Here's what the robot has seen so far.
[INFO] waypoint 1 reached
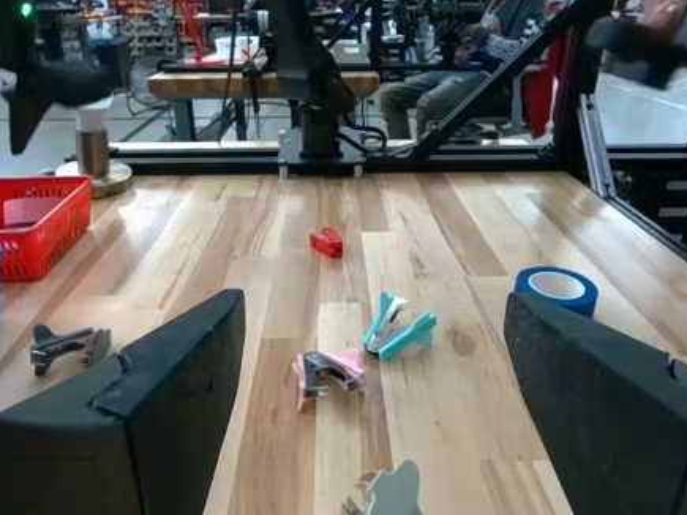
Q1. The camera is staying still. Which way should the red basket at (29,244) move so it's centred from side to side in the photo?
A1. Right

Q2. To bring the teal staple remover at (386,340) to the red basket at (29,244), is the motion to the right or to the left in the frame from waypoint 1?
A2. Left

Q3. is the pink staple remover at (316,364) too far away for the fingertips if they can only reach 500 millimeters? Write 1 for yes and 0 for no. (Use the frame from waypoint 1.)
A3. 0

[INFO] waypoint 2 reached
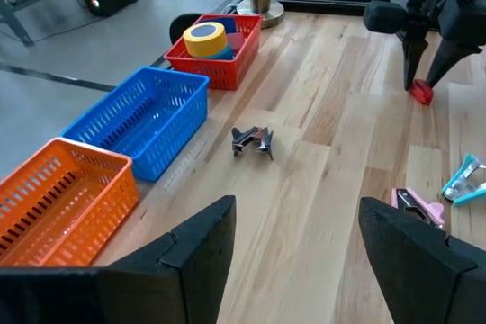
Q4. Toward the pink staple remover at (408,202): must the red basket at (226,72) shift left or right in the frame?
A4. Right

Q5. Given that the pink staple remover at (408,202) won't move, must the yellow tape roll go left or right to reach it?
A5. Right

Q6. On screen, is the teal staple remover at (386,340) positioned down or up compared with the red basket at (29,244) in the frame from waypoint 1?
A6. Down

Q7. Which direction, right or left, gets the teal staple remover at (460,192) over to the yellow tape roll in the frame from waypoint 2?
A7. Left

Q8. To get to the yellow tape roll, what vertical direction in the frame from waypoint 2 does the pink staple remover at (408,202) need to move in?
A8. Up

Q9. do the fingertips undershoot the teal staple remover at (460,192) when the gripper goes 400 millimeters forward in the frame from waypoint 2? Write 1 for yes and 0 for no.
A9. 0

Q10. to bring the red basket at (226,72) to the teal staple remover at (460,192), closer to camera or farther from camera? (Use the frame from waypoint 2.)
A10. Closer

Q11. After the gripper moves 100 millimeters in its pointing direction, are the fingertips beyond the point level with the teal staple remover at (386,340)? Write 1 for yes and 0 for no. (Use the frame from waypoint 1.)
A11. 0

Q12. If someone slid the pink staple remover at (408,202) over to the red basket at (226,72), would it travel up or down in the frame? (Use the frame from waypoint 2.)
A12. Up

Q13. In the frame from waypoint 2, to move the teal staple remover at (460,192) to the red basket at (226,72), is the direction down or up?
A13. Up

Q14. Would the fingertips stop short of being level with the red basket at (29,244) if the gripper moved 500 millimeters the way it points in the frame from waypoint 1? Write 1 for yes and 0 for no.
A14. 0

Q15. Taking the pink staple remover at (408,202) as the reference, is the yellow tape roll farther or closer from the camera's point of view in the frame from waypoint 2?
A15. Farther

